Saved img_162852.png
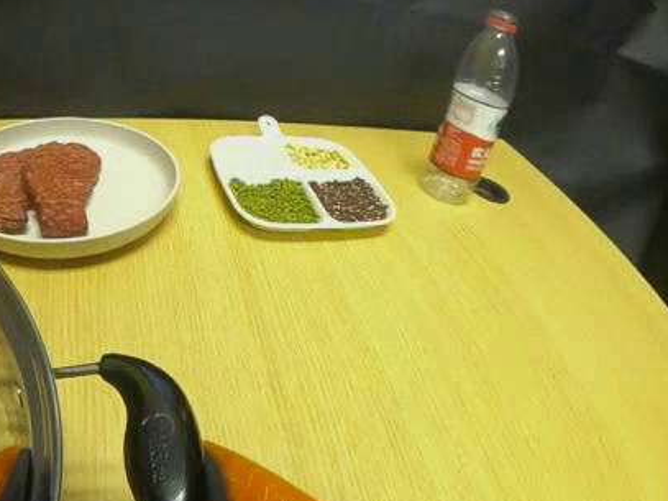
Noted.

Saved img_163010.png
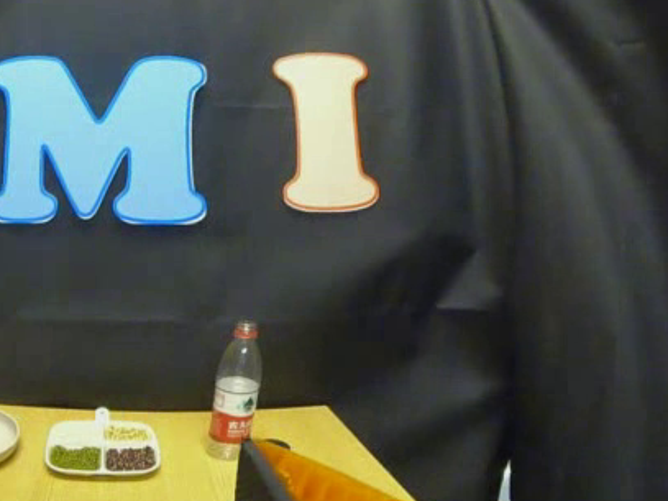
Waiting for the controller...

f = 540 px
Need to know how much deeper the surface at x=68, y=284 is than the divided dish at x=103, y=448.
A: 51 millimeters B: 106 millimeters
B
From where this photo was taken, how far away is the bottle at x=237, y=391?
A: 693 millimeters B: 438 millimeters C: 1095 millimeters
A
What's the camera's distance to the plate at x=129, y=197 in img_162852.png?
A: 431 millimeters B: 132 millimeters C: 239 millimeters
A
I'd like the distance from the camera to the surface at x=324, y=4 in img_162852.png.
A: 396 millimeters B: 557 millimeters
B
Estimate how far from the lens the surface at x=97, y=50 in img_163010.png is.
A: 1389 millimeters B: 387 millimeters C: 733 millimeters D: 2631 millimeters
C
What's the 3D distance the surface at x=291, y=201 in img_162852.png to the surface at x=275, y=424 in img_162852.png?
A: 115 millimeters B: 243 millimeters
B
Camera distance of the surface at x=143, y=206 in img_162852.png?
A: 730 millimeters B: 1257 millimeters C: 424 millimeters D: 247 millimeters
C
